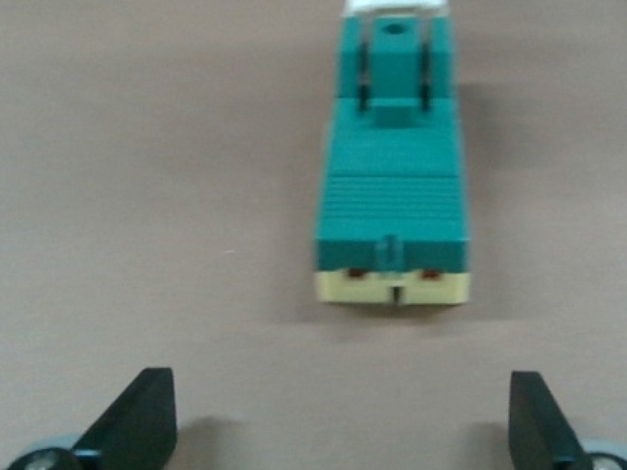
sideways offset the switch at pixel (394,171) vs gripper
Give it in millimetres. 16 mm to the right
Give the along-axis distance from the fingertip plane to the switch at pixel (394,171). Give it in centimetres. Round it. 2 cm
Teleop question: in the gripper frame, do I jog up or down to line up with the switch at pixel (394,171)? up
